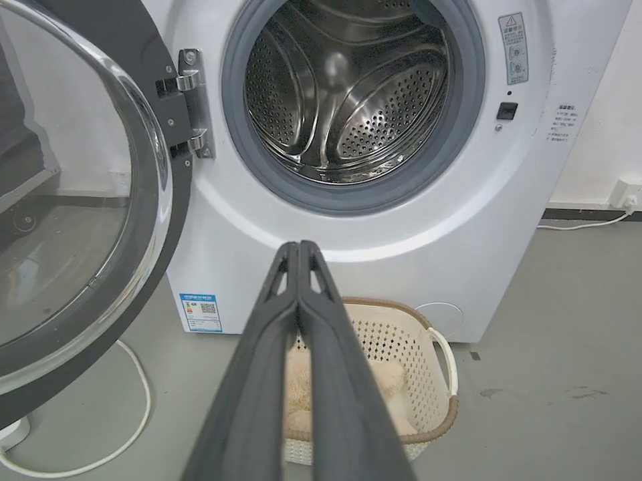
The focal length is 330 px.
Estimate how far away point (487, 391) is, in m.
0.606
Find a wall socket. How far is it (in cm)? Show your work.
Position in the image: (632, 188)
Opposite edges: (621, 209), (638, 178)
Size in pixels = sqrt((638 - 621)^2 + (209 - 178)^2) = 35 px
Real size: about 10.6 cm
Depth = focal length * real size / size in pixels = 330 * 10.6 / 35 = 99.9 cm
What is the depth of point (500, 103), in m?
0.417
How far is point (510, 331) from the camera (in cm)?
72.3
